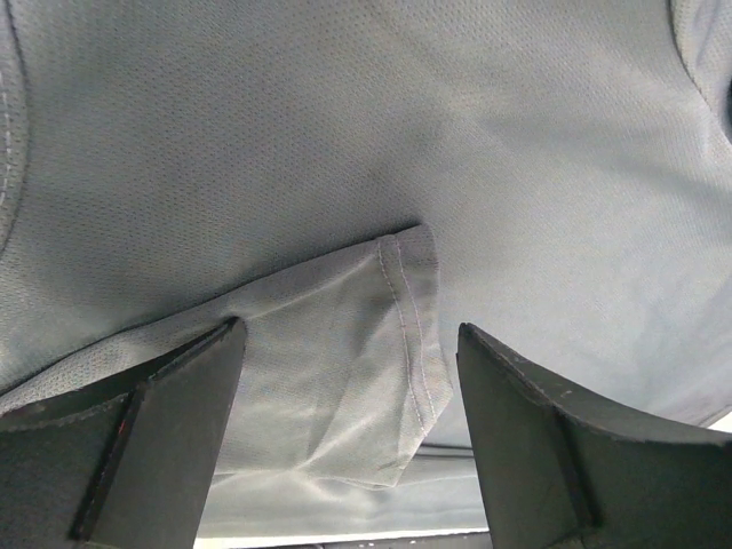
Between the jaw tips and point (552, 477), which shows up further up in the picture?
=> The jaw tips
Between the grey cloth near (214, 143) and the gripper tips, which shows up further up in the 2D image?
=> The grey cloth near (214, 143)
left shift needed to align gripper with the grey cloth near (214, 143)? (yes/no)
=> Yes
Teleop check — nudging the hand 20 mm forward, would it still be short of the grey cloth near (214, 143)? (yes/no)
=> No
